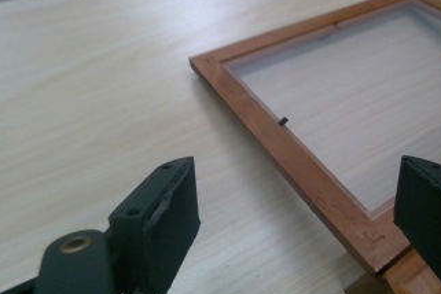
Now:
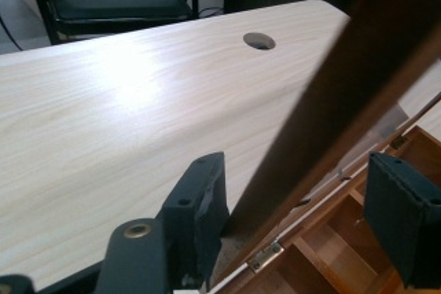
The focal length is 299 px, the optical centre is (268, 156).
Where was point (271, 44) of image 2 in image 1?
out of view
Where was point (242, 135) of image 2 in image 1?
[372, 80]
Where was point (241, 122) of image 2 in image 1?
[369, 65]
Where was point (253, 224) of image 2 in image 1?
on the gripper
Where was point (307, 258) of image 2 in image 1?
out of view
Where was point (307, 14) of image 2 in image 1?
out of view
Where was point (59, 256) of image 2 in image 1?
hidden
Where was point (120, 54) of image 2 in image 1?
out of view
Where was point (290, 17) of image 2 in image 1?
out of view
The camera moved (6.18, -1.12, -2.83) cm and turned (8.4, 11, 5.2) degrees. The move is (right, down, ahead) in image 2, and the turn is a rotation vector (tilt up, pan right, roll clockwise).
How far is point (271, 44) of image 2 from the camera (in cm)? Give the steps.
Same point in image 1: out of view, so can't triangulate
Depth ≈ 44.9 cm
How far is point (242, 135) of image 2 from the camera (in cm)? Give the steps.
Same point in image 1: (372, 80)
Lens distortion: small
Corrected for the turn = (372, 80) rotated by (-8.4, -11, -5.2) degrees = (304, 122)
Shift in x = 304 − 242 = 62 px
Pixels from centre = 304 − 268 = 36 px
Depth = (focal length × move right − pixels from centre × move ahead) / shift = (299 × 6.18 − 36 × (-2.83)) / 62 = (1847.82 − (-101.88)) / 62 = 1949.7 / 62 = 31.4 cm
